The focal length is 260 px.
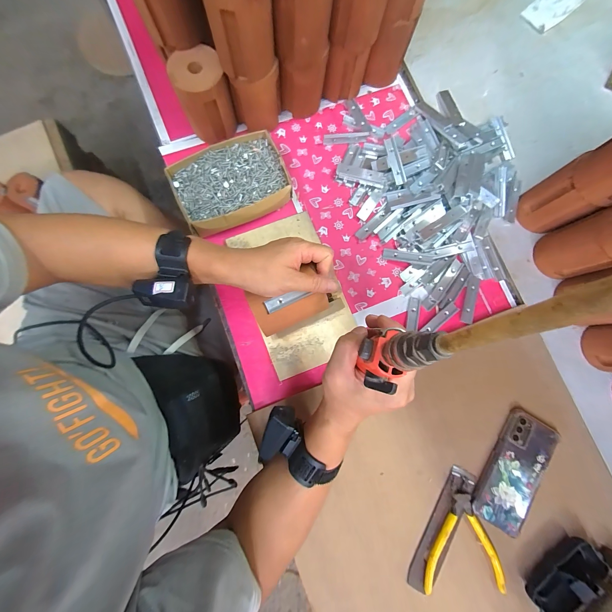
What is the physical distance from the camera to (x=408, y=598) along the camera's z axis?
14.09 inches

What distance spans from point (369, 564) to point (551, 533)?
0.870ft

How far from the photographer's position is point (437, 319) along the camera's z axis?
16.76 inches

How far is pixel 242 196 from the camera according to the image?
406mm

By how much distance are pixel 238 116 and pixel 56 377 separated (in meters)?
0.456

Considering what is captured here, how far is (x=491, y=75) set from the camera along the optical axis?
485 mm

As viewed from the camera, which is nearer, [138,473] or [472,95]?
[138,473]

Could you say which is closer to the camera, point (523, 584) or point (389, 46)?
point (523, 584)

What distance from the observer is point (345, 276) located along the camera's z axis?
442mm

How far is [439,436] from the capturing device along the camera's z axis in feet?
1.308

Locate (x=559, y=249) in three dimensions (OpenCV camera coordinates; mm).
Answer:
(379, -84, 393)

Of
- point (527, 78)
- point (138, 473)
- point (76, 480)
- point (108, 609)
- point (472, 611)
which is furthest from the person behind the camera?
point (527, 78)

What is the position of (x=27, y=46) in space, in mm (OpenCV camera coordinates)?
(-1212, -1131, 1145)

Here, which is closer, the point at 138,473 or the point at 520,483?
the point at 138,473

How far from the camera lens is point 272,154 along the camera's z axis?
41.5 centimetres

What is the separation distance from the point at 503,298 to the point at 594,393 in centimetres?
19.1

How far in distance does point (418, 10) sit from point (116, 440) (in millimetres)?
687

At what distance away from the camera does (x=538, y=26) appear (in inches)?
19.23

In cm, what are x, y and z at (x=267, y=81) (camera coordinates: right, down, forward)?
(-5.6, -32.5, 38.2)

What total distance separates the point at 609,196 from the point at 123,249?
60.2cm

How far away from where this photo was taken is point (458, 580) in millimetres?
369

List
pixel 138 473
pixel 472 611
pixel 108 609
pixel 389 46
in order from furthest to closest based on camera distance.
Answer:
pixel 389 46, pixel 472 611, pixel 138 473, pixel 108 609

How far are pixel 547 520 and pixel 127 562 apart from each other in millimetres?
533
